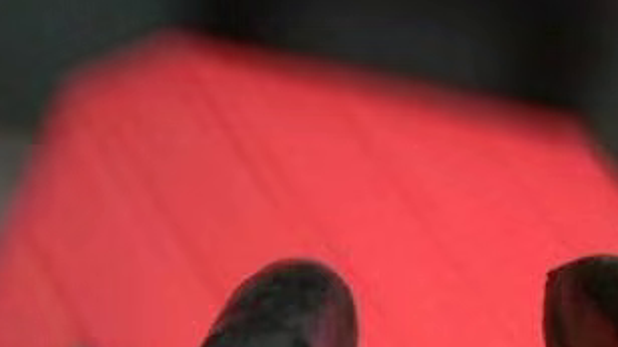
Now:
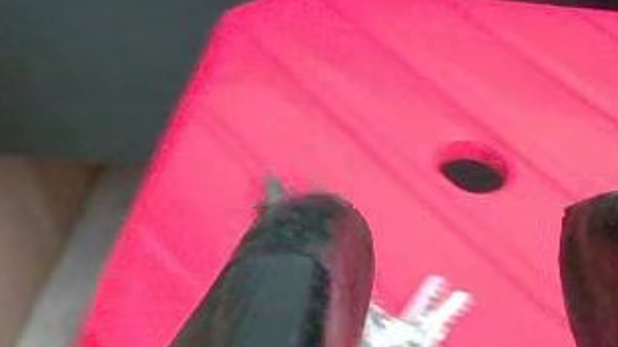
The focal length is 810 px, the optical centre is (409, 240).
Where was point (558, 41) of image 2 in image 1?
[450, 183]
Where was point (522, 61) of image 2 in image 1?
[403, 213]
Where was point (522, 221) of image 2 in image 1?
out of view
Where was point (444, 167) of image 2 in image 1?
out of view
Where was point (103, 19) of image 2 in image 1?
out of view
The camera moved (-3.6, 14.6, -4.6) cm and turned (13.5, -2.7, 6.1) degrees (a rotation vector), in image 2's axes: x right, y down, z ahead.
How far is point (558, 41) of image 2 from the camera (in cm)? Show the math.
Same point in image 1: (450, 183)
Lens distortion: small
Without the rotation = (450, 183) rotated by (-13.5, 2.7, -6.1) degrees = (493, 369)
Parallax in y = 369 - 41 = 328 px
Pixels from centre = 369 - 240 = 129 px
Depth = (focal length * move down - pixels from centre * move ahead) / parallax = (810 * 14.6 - 129 * (-4.6)) / 328 = (11826 - (-593.4)) / 328 = 12419.4 / 328 = 37.9 cm
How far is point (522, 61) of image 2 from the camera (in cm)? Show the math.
Same point in image 1: (403, 213)
Lens distortion: small
Without the rotation = (403, 213) rotated by (-13.5, 2.7, -6.1) degrees = (449, 405)
Parallax in y = 405 - 61 = 344 px
Pixels from centre = 405 - 240 = 165 px
Depth = (focal length * move down - pixels from centre * move ahead) / parallax = (810 * 14.6 - 165 * (-4.6)) / 344 = (11826 - (-759)) / 344 = 12585 / 344 = 36.6 cm
